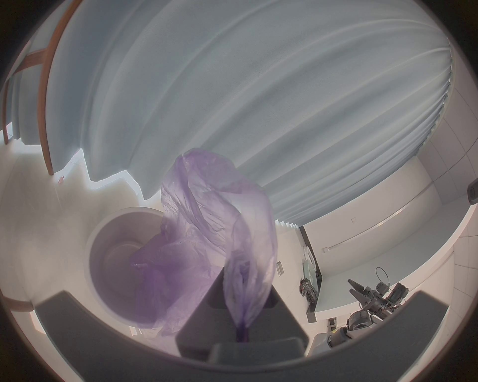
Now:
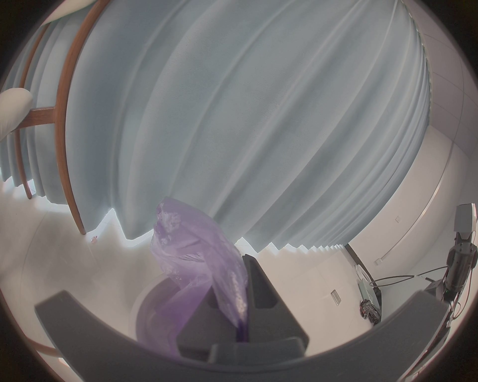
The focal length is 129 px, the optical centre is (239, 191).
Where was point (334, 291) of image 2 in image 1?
[279, 262]
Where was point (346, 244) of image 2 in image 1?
[301, 226]
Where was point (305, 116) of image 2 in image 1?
[289, 93]
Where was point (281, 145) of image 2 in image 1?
[258, 114]
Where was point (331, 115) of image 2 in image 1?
[315, 101]
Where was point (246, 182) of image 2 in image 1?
[215, 141]
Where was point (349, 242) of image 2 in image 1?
[304, 224]
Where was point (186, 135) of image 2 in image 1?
[165, 82]
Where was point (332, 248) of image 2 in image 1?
[287, 226]
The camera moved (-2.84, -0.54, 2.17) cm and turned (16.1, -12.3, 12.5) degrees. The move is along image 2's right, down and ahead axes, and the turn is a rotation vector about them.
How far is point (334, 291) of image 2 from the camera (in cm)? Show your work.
In image 1: (279, 262)
Lens distortion: too large to triangulate
Depth ≈ 67.1 cm
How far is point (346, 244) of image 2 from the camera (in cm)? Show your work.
In image 1: (301, 226)
Lens distortion: too large to triangulate
Depth ≈ 157.2 cm
